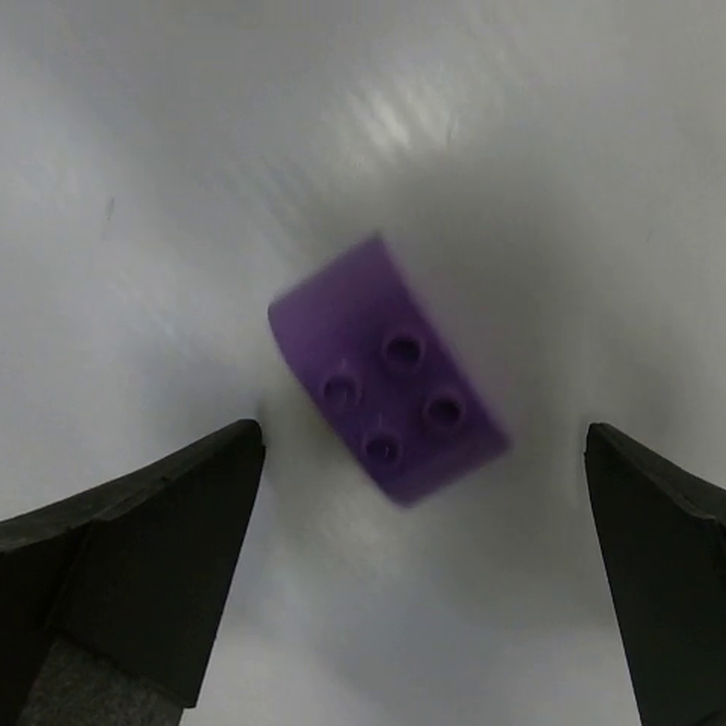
> Width of the purple lego please. Use cm.
Approximately 3.0 cm
> real length of the purple lego? Use cm.
Approximately 5.8 cm
> Depth reading at the purple lego? Use cm.
Approximately 12.9 cm
